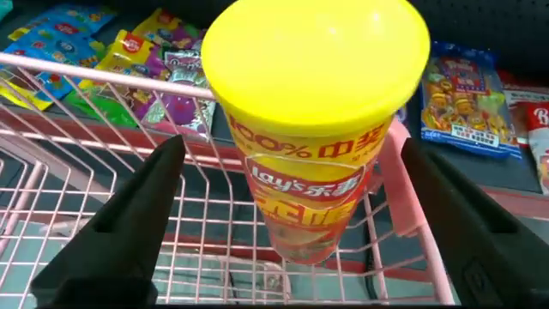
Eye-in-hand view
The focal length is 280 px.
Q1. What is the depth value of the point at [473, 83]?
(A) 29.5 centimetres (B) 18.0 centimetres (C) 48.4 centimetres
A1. (C) 48.4 centimetres

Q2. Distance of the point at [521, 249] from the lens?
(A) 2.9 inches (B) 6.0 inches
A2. (A) 2.9 inches

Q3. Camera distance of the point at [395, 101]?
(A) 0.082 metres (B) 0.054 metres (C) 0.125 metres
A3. (A) 0.082 metres

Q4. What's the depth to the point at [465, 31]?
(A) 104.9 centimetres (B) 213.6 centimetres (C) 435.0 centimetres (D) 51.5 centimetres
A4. (D) 51.5 centimetres

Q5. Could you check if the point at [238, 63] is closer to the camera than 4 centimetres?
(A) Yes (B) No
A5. (B) No

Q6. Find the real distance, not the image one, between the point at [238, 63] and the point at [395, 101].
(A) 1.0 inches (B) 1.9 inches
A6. (B) 1.9 inches

